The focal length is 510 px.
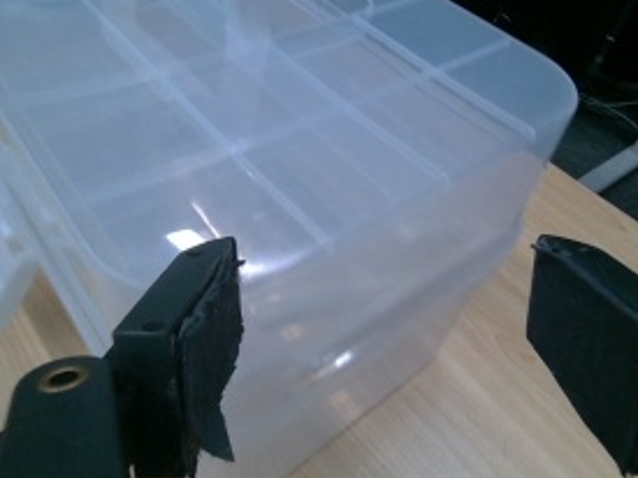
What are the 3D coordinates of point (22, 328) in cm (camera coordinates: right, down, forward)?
(-16.9, 5.1, 29.4)

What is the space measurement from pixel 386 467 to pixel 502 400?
0.082 meters

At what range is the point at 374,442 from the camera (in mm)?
268

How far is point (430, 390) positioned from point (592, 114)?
1.738 metres

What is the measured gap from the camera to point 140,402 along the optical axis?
68 mm

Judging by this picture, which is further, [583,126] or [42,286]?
[583,126]

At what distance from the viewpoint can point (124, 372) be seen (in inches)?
2.68

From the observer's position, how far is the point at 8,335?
0.291m

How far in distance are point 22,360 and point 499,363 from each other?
27.5 centimetres

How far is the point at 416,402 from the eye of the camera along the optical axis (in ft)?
0.931

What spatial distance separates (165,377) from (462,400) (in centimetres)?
25.4

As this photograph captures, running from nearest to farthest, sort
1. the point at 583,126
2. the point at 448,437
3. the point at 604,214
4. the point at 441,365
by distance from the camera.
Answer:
the point at 448,437 < the point at 441,365 < the point at 604,214 < the point at 583,126

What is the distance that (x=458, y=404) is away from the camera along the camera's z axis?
28.5 cm

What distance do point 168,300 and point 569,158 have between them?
167.3 cm

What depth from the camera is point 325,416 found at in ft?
0.779

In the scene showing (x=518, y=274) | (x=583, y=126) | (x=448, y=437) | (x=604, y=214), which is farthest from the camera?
(x=583, y=126)

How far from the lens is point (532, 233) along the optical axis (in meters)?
0.382

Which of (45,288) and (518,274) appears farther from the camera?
(518,274)

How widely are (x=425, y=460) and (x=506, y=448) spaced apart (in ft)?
0.155

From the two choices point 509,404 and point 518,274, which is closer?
point 509,404

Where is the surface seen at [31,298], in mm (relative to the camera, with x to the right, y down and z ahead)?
(-171, 35, 307)

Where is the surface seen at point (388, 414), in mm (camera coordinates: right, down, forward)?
(39, 97, 278)

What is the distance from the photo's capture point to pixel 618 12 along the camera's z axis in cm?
156.8
